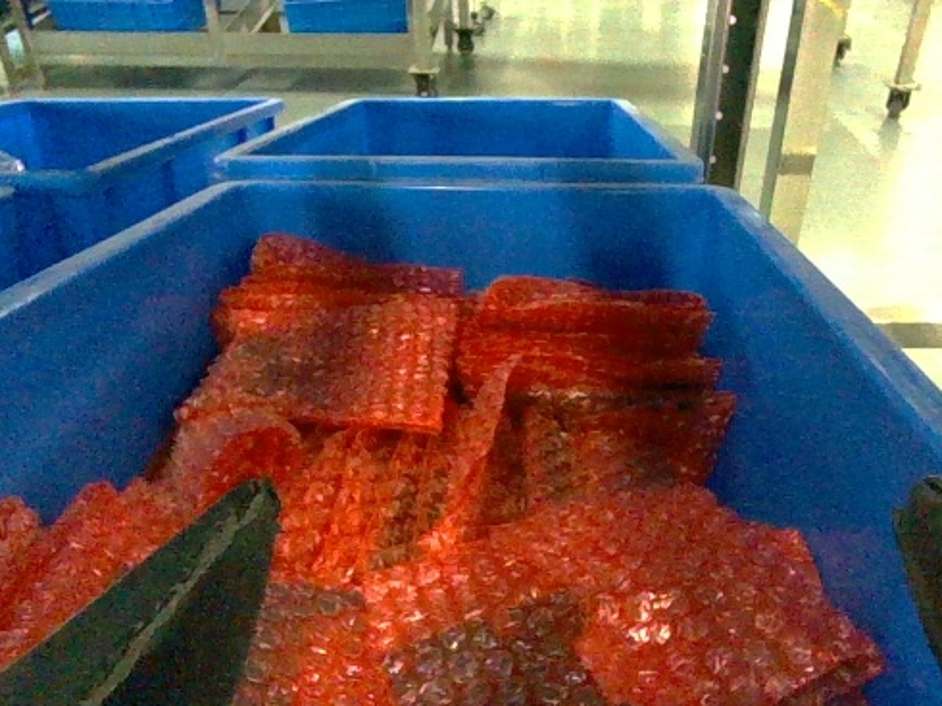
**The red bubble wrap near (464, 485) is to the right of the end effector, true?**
No.

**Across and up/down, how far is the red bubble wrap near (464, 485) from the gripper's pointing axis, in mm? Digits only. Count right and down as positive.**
-31, 145

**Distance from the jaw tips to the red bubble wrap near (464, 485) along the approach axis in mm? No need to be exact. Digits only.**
164

